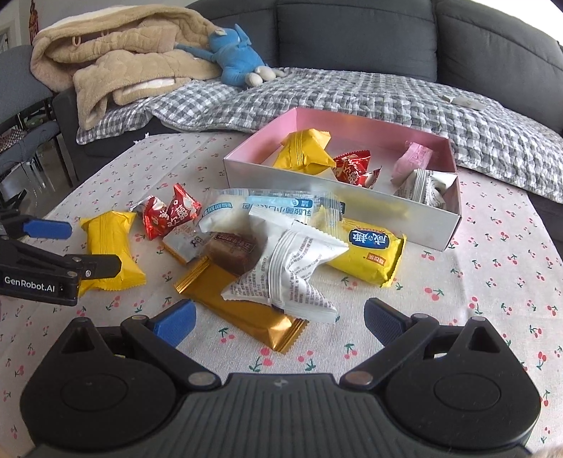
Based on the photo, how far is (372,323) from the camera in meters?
0.110

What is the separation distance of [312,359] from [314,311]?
3.3 cm

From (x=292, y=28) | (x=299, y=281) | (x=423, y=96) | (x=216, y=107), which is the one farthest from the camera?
(x=292, y=28)

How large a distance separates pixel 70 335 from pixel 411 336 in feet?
0.366

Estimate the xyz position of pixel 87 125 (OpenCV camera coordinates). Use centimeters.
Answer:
(-61.5, -33.6, 63.4)

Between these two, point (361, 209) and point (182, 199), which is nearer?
point (361, 209)

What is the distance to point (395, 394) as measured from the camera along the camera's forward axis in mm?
47

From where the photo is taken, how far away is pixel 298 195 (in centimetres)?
22.1

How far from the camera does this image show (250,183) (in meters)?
0.292

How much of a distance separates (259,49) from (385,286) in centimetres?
97.4

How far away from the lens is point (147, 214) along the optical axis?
263 mm

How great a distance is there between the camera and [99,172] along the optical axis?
433 millimetres

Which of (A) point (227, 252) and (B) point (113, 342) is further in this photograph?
(A) point (227, 252)

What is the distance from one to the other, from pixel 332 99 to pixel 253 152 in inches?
8.39

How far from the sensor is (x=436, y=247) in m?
0.227

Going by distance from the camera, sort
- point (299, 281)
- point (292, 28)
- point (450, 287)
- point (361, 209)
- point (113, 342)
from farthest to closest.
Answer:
point (292, 28) → point (361, 209) → point (450, 287) → point (299, 281) → point (113, 342)

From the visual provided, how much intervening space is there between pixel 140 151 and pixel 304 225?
1.455 feet

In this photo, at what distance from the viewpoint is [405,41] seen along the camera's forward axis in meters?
0.650

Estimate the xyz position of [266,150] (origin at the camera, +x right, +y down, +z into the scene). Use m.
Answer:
(-0.021, -0.111, 0.367)

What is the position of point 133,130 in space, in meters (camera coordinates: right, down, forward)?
(-0.389, -0.264, 0.591)

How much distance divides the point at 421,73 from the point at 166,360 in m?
0.972

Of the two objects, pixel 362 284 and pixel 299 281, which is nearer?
pixel 299 281

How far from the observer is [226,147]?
44.5cm
